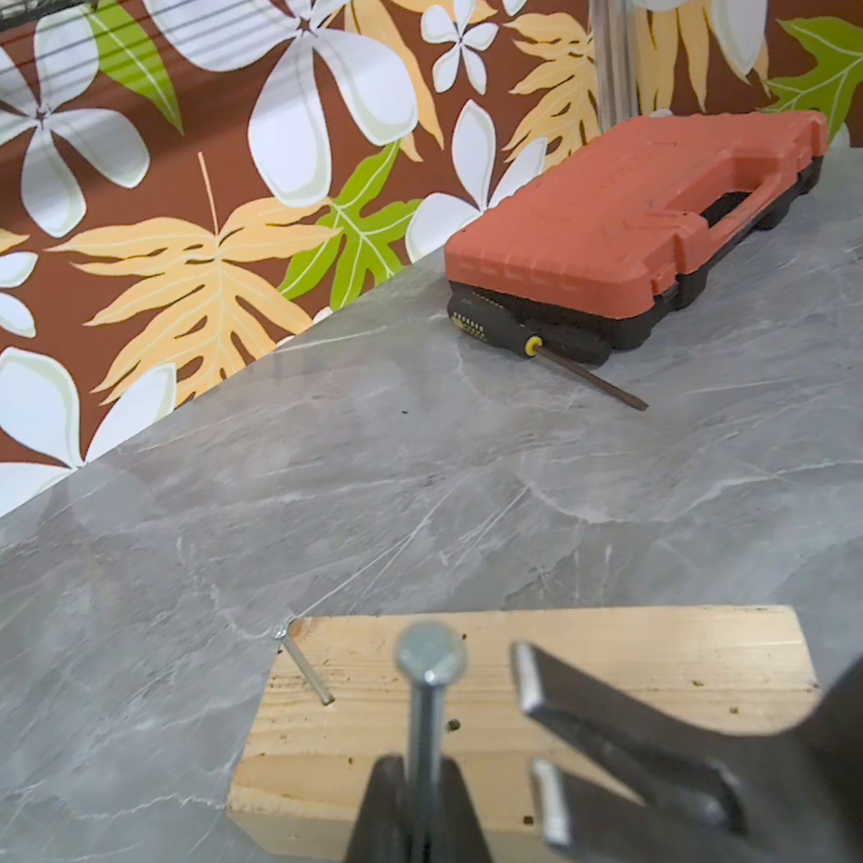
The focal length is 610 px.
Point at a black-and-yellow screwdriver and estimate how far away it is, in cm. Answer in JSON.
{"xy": [484, 321], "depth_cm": 46.4}
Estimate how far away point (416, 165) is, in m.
0.648
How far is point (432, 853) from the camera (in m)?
0.075
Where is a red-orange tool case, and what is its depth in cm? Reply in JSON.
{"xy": [593, 253], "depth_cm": 41.6}
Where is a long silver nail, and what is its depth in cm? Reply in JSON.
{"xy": [321, 702], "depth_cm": 24.0}
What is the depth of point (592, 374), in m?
0.416
